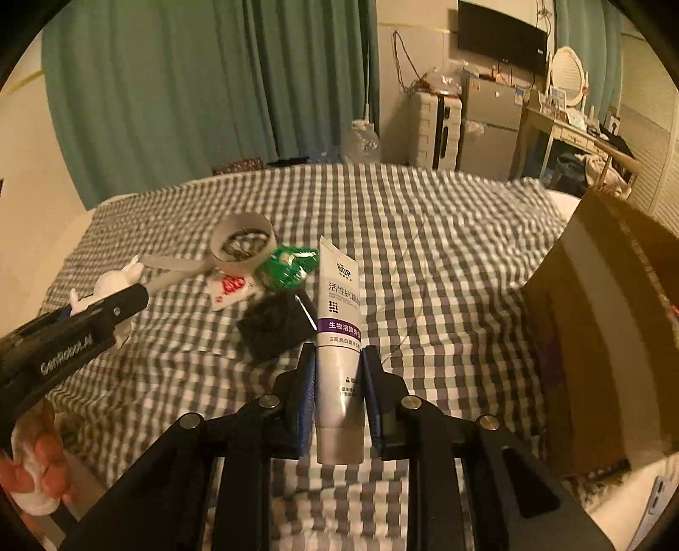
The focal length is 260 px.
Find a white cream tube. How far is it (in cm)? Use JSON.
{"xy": [340, 414], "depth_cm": 9.1}
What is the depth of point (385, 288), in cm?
27.4
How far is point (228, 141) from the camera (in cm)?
141.8
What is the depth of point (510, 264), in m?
0.28
